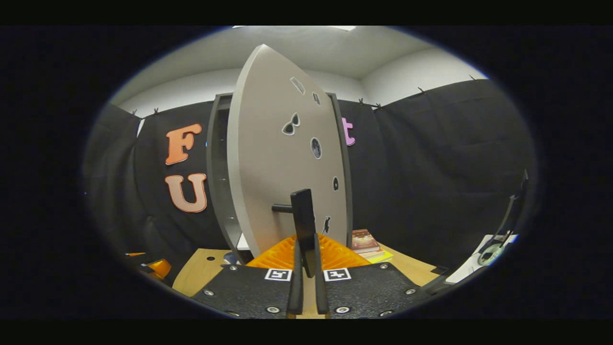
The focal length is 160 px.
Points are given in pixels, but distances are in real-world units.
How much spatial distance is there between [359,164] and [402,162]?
0.408 m

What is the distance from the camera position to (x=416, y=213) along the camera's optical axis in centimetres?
102.0

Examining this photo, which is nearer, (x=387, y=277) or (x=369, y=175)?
(x=387, y=277)

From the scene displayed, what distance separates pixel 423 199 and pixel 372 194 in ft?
1.505

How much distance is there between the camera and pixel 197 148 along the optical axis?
797 millimetres

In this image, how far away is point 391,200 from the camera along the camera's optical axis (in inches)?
49.06

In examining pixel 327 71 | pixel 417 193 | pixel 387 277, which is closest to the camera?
pixel 387 277

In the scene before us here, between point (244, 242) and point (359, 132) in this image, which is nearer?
point (244, 242)

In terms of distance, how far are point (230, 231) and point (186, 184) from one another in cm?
63.0

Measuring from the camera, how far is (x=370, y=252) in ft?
2.116

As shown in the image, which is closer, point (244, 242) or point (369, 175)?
point (244, 242)

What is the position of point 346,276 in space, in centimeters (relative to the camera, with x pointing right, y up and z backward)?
(2.0, -5.8, -5.9)

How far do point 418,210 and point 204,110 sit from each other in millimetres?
1900

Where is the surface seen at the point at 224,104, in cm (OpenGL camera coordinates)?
(-27.7, 27.3, -40.1)

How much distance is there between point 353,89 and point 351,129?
1.273 m

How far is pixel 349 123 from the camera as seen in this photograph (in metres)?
1.182

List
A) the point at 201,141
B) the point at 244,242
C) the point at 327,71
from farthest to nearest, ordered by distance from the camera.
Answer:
the point at 327,71
the point at 201,141
the point at 244,242

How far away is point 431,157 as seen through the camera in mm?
899

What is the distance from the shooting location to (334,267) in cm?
7.9

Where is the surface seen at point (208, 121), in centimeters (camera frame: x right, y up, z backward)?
(-68.5, 42.8, -83.2)

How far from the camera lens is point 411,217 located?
3.494ft

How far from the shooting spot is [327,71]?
1.764 m

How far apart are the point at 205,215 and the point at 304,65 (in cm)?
230.4
